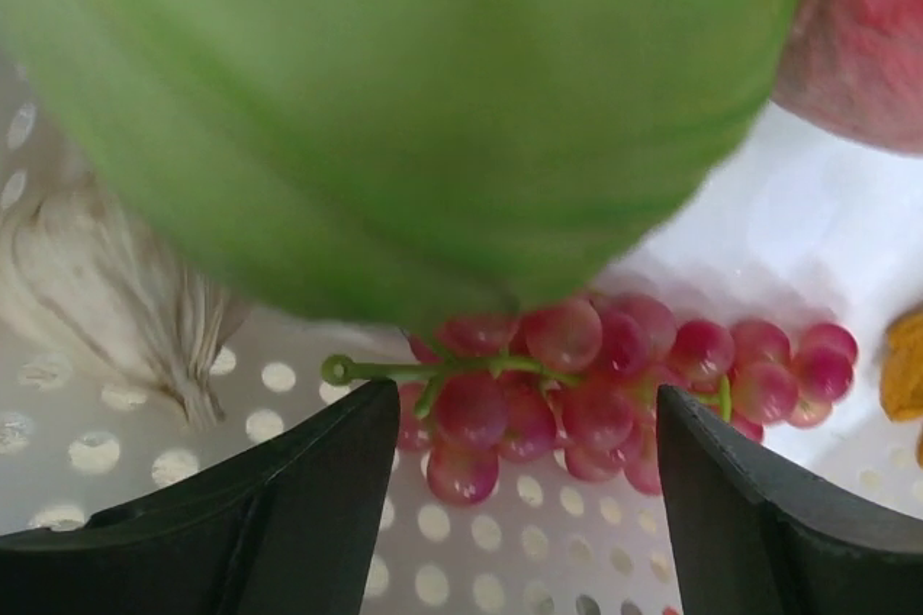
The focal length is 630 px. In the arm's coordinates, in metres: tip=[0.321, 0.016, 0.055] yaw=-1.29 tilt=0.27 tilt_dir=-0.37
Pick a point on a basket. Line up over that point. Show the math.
Basket: at (827, 228)
Going straight down, the gripper lands at: (523, 383)
Gap right in the image ≈ 0.095 m
Gap up in the image ≈ 0.014 m
Image right, in the arm's axes = (cos(yaw), sin(yaw)) = (cos(-1.29), sin(-1.29)) = (0.277, -0.961)
Image up, in the arm's axes = (-sin(yaw), cos(yaw)) = (0.961, 0.277)
Move = gap right · image right + gap up · image up = 0.095 · (0.277, -0.961) + 0.014 · (0.961, 0.277) = (0.040, -0.087) m
Goal = tip + move = (0.321, 0.016) + (0.040, -0.087) = (0.361, -0.071) m
Distance to move = √(0.040² + (-0.087)²) = 0.096 m
Lined up already (within 0.02 m)? 0.096 ≥ 0.02, so no
